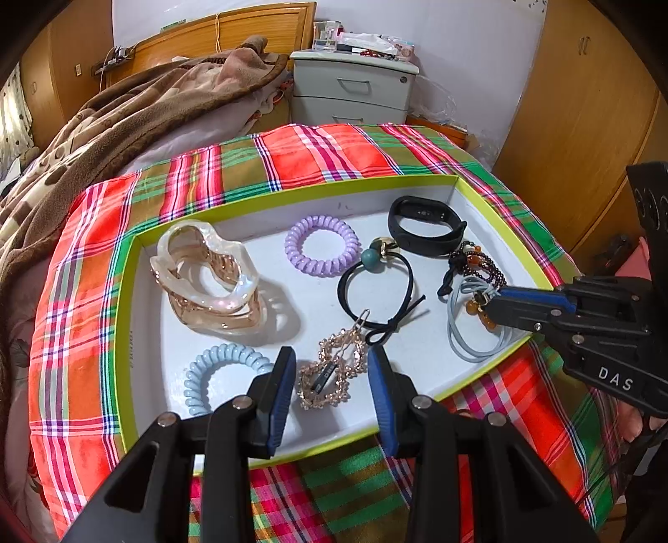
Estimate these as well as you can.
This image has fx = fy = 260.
Compare the depth of the tray located at [125, 318] and the black wristband located at [426, 228]; which is closer to the camera?
Answer:
The tray.
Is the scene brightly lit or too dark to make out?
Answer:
Brightly lit and easy to see
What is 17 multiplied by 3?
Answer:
17 multiplied by 3 is 51.
How far would I have to move to get from the black wristband located at [426, 228] to the teal bead located at [371, 260] in a straight line?
Answer:
Around 7.3 cm.
checking depth order, the spot at pixel [346, 134] or the teal bead located at [371, 260] nearer the camera?
Answer:
The teal bead located at [371, 260].
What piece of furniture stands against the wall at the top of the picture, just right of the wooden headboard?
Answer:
It is a small grey cabinet with drawers.
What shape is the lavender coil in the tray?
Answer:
It is a round ring with a ridged, spiral surface.
Which has the larger depth value, the plaid-covered tabletop located at [317, 155] or the point located at [334, 368]?
Answer:
The plaid-covered tabletop.
